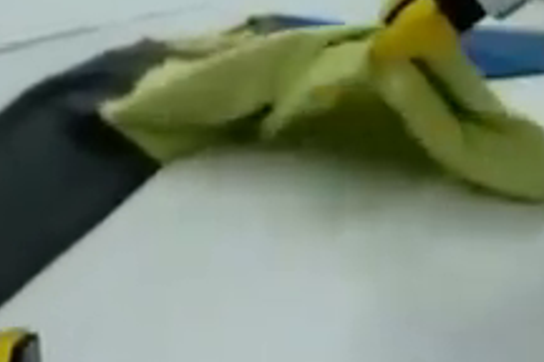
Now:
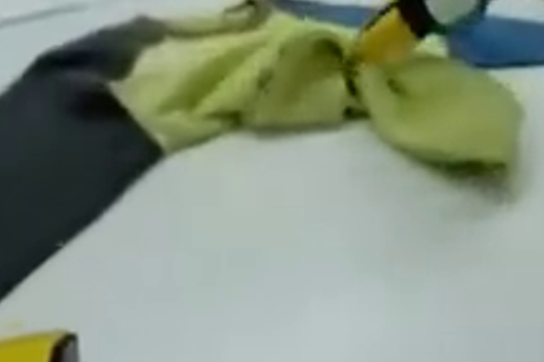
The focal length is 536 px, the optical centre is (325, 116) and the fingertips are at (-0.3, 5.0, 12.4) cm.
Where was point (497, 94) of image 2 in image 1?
[498, 104]
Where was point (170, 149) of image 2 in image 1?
[170, 164]
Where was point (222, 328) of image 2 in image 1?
[217, 333]
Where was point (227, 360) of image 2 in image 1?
out of view
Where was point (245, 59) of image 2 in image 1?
[248, 75]
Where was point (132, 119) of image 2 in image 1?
[133, 136]
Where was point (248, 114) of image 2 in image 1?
[250, 128]
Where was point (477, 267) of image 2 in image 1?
[481, 273]
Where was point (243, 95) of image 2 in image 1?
[245, 110]
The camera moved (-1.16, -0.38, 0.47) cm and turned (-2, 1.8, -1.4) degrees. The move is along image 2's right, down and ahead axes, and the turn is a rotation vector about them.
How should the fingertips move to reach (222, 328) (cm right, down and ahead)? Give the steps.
In image 1: (217, 333)
Lens distortion: significant, but it mostly cancels in the depth
With the camera's turn undone = (217, 333) rotated by (2, -1.8, 1.4) degrees = (196, 310)
Disparity in x = 196 − 222 = -26 px
Pixels from centre = 196 − 325 = -129 px
Depth = (focal length × move right − pixels from centre × move ahead) ÷ disparity = (536 × (-1.16) − (-129) × 0.47) ÷ (-26) = (-621.76 − (-60.63)) ÷ (-26) = -561.13 ÷ (-26) = 21.6 cm
Right of the camera ≈ -4.4 cm
Down from the camera ≈ 9.2 cm
From the fingertips = (right, down, depth) − fingertips = (-4.4, 9.2, 21.6) − (-0.3, 5.0, 12.4) = (-4.1, 4.2, 9.2) cm
Is that point where the fingertips would close? no
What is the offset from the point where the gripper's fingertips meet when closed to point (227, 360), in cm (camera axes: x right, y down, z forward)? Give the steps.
In image 1: out of view, so can't triangulate
Depth by eye ≈ 20.3 cm
Right of the camera ≈ -4.1 cm
Down from the camera ≈ 10.1 cm
From the fingertips = (right, down, depth) − fingertips = (-4.1, 10.1, 20.3) − (-0.3, 5.0, 12.4) = (-3.8, 5.1, 7.9) cm
Is that point where the fingertips would close? no
